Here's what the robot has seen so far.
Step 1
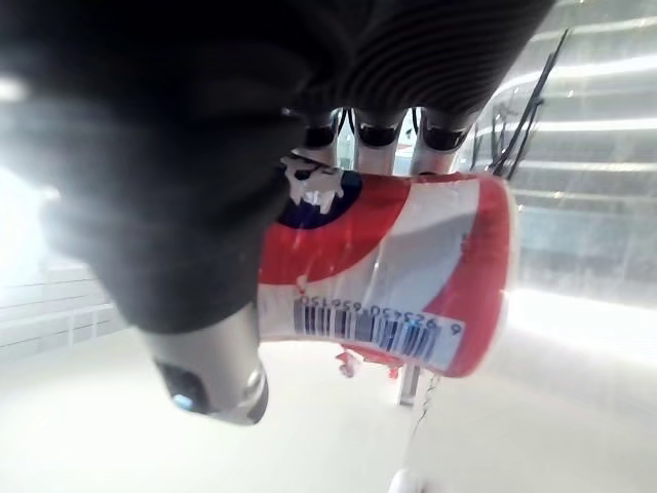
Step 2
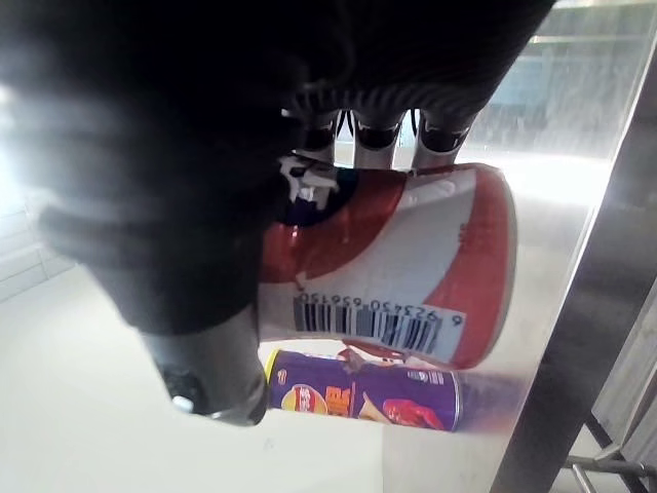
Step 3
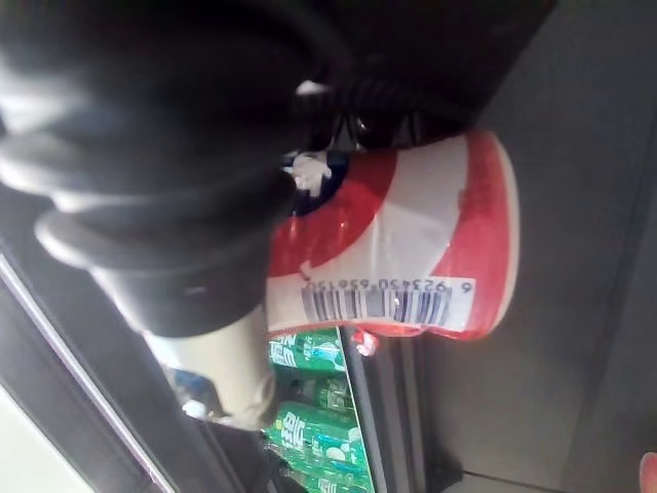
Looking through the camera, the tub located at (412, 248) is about 12 centimetres away.
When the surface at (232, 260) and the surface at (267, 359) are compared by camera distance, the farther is the surface at (267, 359).
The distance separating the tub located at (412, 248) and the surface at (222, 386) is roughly 9 centimetres.
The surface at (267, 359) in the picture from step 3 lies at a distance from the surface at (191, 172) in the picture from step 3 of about 7 centimetres.
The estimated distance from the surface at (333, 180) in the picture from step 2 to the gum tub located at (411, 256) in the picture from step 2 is 4 centimetres.
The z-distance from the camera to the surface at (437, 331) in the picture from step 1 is 11 centimetres.
